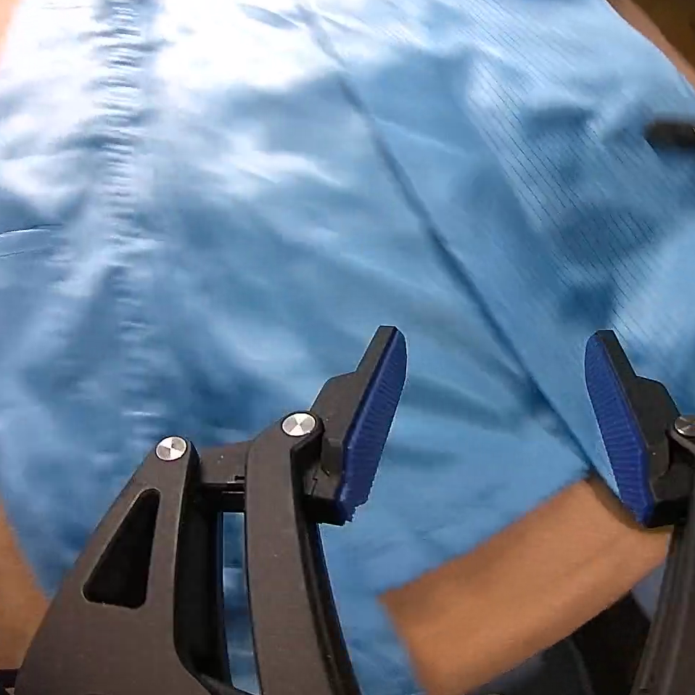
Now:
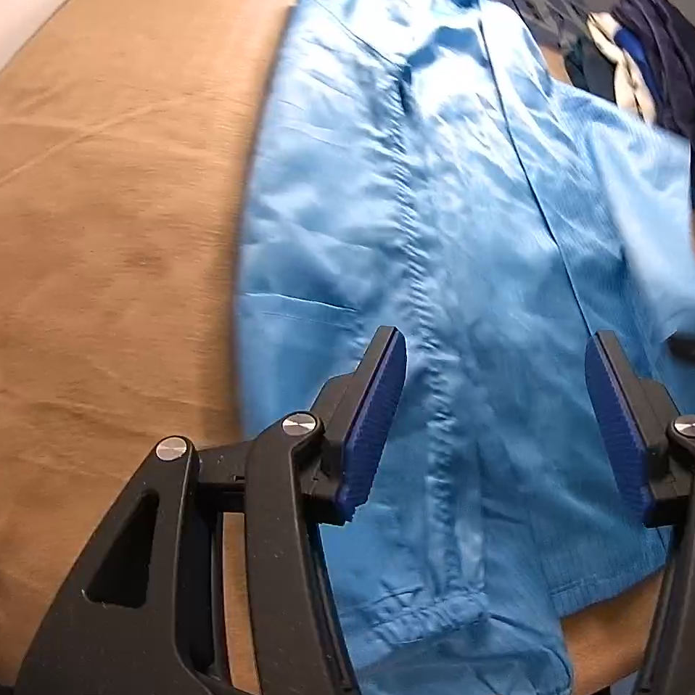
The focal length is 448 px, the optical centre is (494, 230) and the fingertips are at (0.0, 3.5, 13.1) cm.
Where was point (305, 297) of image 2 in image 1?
[3, 231]
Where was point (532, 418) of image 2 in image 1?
[272, 301]
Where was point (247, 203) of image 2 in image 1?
out of view
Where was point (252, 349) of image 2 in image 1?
out of view
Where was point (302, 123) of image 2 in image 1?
[20, 58]
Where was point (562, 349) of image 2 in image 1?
[326, 188]
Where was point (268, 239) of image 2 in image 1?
out of view
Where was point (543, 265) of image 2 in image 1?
[305, 91]
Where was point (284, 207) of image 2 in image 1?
out of view
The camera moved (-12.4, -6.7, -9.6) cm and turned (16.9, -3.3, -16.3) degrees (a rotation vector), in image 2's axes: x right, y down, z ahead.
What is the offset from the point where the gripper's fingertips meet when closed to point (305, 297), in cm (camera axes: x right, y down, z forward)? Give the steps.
In image 1: (3, 231)
Lens distortion: too large to triangulate
Estimated depth ≈ 22.6 cm
Right of the camera ≈ -10.3 cm
Down from the camera ≈ 3.6 cm
From the fingertips = (right, down, depth) − fingertips = (-10.3, 3.6, 22.6) − (0.0, 3.5, 13.1) = (-10.3, 0.1, 9.5) cm
Between the fingers? no
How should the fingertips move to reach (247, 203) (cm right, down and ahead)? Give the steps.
In image 1: out of view, so can't triangulate
Estimated depth ≈ 23.4 cm
Right of the camera ≈ -14.5 cm
Down from the camera ≈ -1.6 cm
From the fingertips = (right, down, depth) − fingertips = (-14.5, -1.6, 23.4) − (0.0, 3.5, 13.1) = (-14.5, -5.1, 10.3) cm
Between the fingers? no
